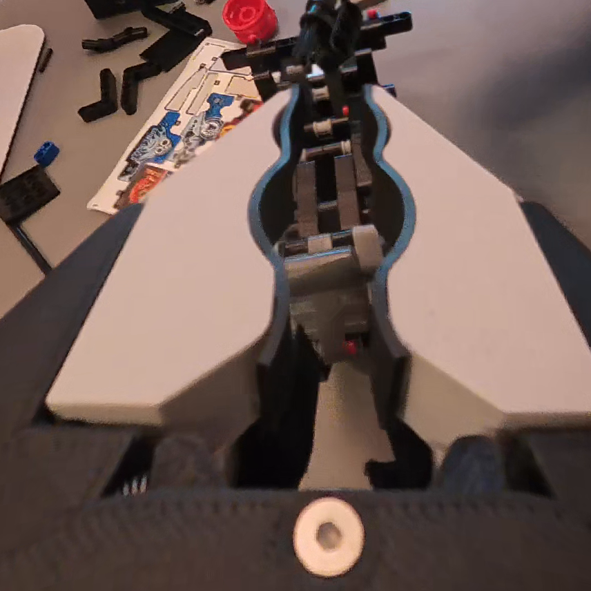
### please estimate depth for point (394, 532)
Around 56 mm

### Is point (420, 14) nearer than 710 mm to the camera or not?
Yes

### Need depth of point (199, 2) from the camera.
Around 383 mm

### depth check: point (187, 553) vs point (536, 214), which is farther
Point (536, 214)

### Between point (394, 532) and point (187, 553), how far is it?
Around 18 mm

